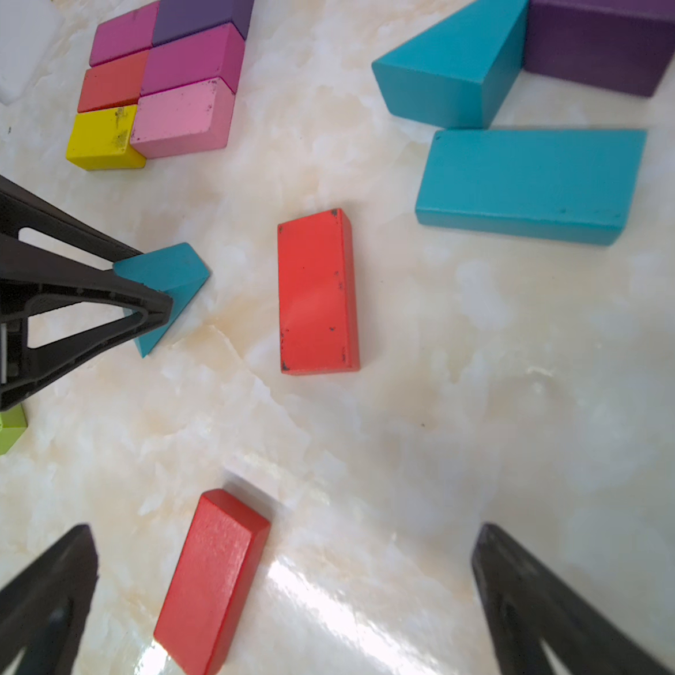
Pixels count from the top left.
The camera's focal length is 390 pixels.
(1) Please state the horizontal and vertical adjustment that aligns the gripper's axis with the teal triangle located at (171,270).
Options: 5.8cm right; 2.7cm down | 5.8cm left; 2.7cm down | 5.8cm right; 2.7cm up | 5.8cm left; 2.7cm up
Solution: 5.8cm left; 2.7cm up
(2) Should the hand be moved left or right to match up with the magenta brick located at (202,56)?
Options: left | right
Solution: left
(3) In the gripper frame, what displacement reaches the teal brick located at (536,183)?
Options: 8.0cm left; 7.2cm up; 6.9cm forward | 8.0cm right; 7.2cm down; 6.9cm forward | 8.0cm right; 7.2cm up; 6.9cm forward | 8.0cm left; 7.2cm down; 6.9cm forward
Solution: 8.0cm right; 7.2cm up; 6.9cm forward
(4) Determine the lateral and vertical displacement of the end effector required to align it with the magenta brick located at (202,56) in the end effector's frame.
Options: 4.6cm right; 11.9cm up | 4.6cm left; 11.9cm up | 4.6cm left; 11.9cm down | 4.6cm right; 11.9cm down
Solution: 4.6cm left; 11.9cm up
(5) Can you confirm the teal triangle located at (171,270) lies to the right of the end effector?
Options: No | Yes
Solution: No
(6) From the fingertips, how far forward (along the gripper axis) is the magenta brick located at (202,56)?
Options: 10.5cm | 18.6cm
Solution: 18.6cm
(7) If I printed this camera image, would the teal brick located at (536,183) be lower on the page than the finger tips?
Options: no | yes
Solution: no
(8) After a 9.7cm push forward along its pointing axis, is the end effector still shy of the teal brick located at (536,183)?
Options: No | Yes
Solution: No
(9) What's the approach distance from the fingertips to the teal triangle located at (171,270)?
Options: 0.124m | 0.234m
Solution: 0.124m
